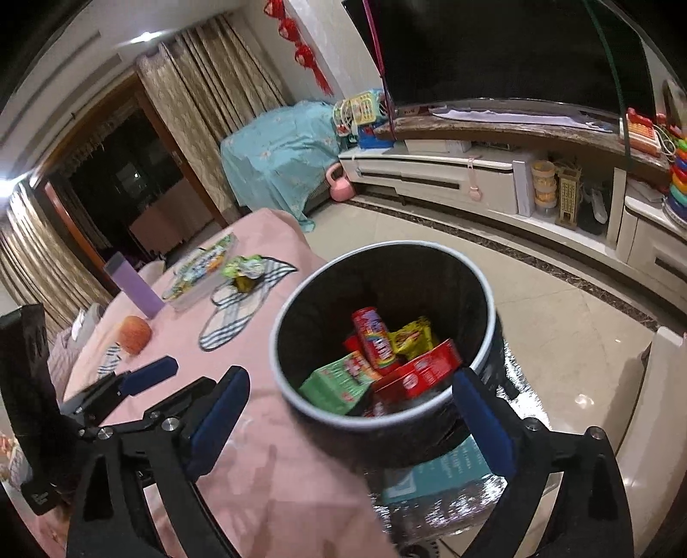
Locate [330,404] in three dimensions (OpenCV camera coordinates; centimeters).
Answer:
(-1.6, 9.7, 21.8)

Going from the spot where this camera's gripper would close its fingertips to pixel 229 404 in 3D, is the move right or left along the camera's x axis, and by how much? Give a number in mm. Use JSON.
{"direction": "left", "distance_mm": 46}

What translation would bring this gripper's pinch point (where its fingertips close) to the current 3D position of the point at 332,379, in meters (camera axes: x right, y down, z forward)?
(-0.016, 0.042, 0.107)

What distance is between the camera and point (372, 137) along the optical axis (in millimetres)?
1284

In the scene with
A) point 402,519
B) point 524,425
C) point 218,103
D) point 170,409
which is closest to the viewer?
point 524,425

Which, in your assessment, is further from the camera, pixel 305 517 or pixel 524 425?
pixel 305 517

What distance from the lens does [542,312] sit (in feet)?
2.096

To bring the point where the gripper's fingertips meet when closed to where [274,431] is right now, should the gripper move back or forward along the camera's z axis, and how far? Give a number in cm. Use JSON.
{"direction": "forward", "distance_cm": 8.2}

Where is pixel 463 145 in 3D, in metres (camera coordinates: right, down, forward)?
(0.452, -0.590, 0.850)

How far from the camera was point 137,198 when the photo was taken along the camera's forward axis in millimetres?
2622

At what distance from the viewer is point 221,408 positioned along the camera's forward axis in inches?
3.14

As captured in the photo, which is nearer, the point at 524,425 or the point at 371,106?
the point at 524,425

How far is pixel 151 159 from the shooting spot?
248.5 cm

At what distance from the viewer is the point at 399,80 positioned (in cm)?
91.8

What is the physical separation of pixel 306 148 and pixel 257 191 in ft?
1.605

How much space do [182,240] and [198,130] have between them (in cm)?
202.0

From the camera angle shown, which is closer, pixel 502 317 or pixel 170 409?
pixel 170 409

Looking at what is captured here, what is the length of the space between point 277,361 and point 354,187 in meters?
1.675

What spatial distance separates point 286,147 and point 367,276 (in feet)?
5.281

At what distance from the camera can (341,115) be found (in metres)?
1.369

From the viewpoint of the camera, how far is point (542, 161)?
2.071ft

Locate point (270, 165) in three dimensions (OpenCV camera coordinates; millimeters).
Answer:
(-502, -836, 1505)

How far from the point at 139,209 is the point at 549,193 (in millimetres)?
4262

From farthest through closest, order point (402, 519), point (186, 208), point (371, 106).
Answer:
point (186, 208)
point (371, 106)
point (402, 519)

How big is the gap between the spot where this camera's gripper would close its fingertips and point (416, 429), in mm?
65

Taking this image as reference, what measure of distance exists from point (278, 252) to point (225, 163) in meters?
2.095

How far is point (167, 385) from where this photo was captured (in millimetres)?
331
